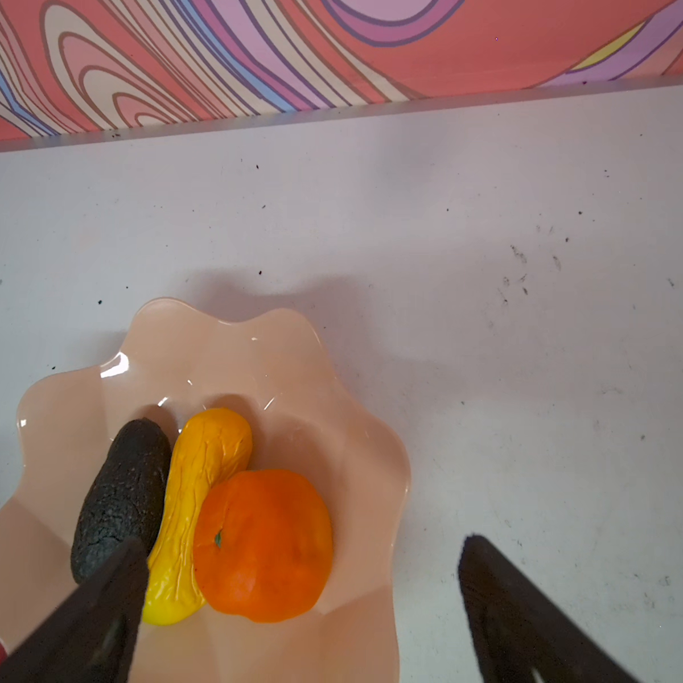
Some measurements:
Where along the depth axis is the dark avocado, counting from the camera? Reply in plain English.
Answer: The dark avocado is at a depth of 22.4 centimetres.
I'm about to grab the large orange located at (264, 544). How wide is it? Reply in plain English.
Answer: From the image, the width of the large orange located at (264, 544) is estimated at 7.3 centimetres.
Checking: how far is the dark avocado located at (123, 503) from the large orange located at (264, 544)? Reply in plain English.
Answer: The estimated distance from the large orange located at (264, 544) to the dark avocado located at (123, 503) is 9.5 centimetres.
